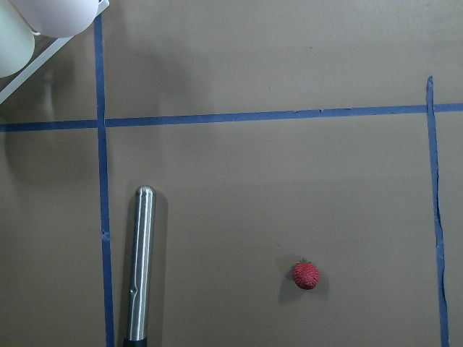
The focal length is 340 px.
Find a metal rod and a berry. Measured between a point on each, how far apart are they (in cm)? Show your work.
Metal rod: at (139, 292), depth ≈ 37.8 cm
Berry: at (306, 275), depth ≈ 37.5 cm
Gap in the image plane ≈ 18.8 cm
Depth gap = 37.8 - 37.5 = 0.3 cm
Distance = sqrt(gap in the image plane^2 + depth gap^2) = sqrt(18.8^2 + 0.3^2) = 18.8 cm
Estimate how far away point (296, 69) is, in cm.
40.8
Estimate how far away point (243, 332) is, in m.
0.398
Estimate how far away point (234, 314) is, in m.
0.399
